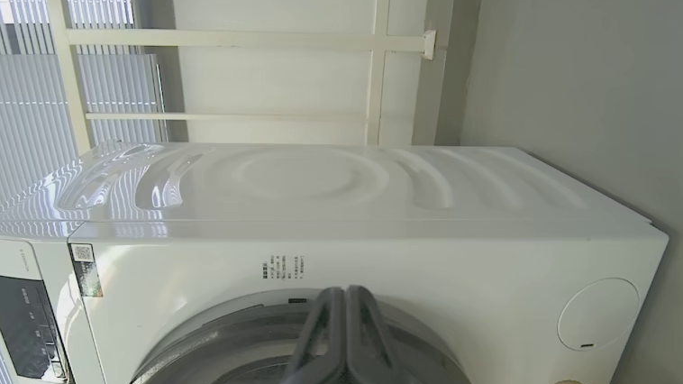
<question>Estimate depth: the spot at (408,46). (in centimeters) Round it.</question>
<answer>111 cm</answer>
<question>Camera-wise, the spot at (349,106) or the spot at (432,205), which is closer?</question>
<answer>The spot at (432,205)</answer>
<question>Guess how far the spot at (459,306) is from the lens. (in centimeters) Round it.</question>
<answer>50 cm</answer>
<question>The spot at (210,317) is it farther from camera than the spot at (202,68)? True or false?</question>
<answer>False</answer>
